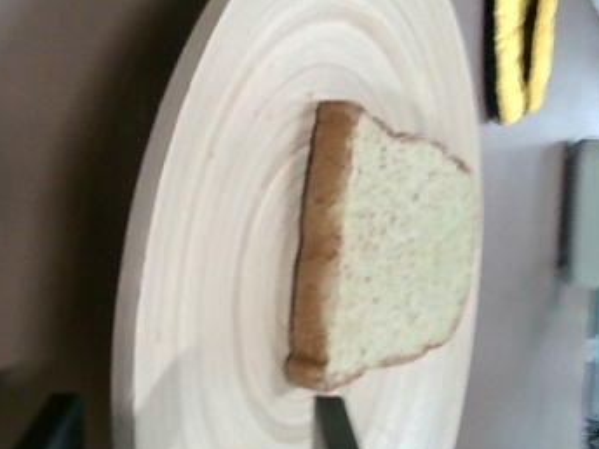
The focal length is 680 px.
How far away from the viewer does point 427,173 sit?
0.34 metres

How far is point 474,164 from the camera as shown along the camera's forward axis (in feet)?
1.30

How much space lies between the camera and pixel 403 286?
1.081 ft

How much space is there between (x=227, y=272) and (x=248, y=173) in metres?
0.04

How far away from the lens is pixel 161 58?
0.22 metres

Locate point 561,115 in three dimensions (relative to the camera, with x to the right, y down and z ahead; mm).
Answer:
(406, -170, 1082)

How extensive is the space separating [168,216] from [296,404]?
148mm

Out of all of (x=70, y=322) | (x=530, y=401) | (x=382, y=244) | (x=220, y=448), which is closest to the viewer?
(x=70, y=322)

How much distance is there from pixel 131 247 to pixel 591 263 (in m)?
1.12

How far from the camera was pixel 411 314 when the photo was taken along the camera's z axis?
34.0 cm

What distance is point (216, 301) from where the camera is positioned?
0.23 metres

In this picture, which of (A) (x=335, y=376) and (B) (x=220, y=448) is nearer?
(B) (x=220, y=448)

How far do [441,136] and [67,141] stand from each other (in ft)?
0.78

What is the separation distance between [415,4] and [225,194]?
0.511 feet

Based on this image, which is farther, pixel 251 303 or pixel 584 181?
pixel 584 181

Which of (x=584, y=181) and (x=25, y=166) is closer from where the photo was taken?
(x=25, y=166)

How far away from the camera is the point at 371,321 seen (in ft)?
1.01

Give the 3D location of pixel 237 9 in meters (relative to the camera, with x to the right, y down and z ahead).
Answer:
(-0.017, -0.060, 0.187)

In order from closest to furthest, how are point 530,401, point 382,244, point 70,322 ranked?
point 70,322 → point 382,244 → point 530,401

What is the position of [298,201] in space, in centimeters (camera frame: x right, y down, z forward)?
(-0.1, -1.0, 28.2)

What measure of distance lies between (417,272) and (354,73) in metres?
0.10

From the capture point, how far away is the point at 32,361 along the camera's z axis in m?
0.18

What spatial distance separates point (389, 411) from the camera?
362 millimetres
